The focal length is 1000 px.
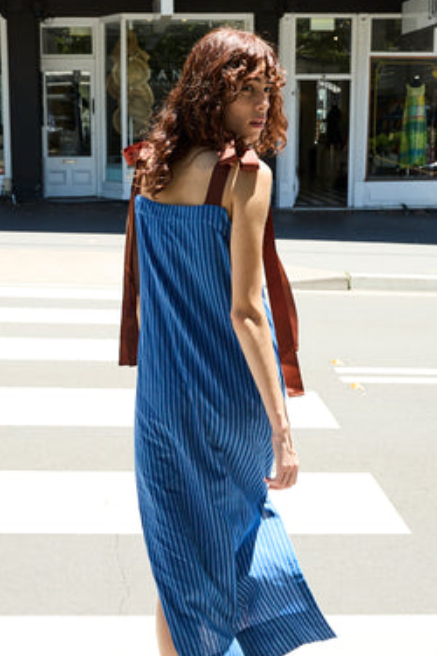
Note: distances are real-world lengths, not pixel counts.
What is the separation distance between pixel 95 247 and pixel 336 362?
546 cm

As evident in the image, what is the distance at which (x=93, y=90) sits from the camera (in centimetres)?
1702

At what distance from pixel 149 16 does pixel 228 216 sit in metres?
14.8

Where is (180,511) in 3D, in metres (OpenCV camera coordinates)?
(-0.10, 0.46, 2.52)

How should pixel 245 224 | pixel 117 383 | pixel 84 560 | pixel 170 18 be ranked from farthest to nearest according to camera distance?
1. pixel 170 18
2. pixel 117 383
3. pixel 84 560
4. pixel 245 224

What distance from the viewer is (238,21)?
16.7 metres

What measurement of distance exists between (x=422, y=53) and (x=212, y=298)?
50.9 ft

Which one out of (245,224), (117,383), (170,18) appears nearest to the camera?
(245,224)

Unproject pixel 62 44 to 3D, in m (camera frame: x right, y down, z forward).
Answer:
(-2.66, -4.82, 16.81)

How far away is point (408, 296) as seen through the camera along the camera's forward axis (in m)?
10.0

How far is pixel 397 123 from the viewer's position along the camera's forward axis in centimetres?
1725

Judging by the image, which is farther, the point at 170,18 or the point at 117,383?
the point at 170,18

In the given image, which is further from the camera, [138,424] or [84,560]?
[84,560]

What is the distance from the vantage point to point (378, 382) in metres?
6.66

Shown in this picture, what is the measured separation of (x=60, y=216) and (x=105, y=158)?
8.84 ft

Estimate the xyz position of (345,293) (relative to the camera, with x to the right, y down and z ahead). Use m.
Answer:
(1.27, -0.35, 10.11)

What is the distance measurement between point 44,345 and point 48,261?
368 centimetres

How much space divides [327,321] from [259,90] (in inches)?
245

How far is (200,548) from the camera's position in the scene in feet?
8.31

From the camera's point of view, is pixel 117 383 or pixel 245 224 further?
pixel 117 383

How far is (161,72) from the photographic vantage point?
1678 cm

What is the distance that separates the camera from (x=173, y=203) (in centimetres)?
250

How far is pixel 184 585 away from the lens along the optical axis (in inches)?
99.2
